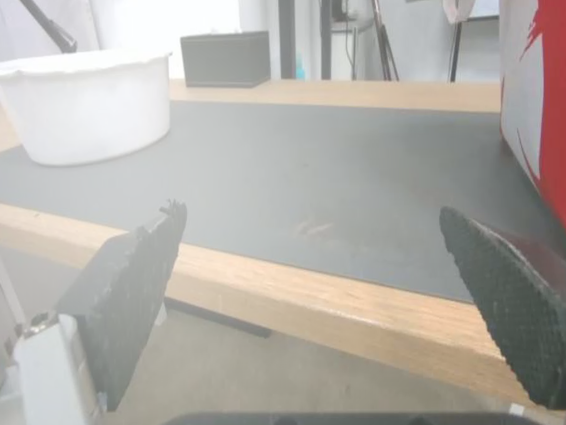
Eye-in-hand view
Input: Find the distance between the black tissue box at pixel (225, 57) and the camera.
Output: 765 mm
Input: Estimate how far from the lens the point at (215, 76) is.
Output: 788 mm
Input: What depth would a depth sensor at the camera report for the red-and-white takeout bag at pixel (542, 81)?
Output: 207 mm
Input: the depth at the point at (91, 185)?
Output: 355 mm
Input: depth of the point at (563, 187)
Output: 200 mm
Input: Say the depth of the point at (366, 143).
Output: 408 mm
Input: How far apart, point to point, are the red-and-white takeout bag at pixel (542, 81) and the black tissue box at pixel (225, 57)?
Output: 682 mm
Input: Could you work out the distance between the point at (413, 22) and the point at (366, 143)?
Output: 2663 mm
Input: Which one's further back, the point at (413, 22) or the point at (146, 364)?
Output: The point at (413, 22)
